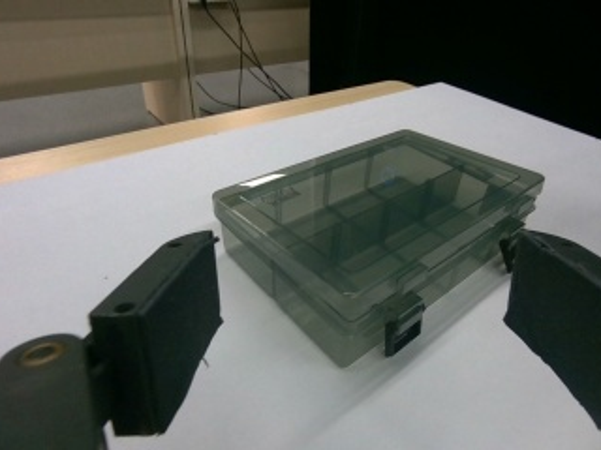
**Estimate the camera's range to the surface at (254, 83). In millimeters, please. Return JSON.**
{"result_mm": 2405}

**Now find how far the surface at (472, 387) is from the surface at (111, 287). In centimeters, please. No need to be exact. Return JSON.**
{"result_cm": 22}

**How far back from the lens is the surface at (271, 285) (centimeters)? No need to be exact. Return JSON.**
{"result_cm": 25}

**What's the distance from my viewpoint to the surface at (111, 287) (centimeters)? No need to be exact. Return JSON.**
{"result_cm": 26}

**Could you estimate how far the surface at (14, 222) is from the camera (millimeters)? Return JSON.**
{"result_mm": 314}

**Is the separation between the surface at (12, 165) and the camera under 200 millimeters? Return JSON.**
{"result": false}

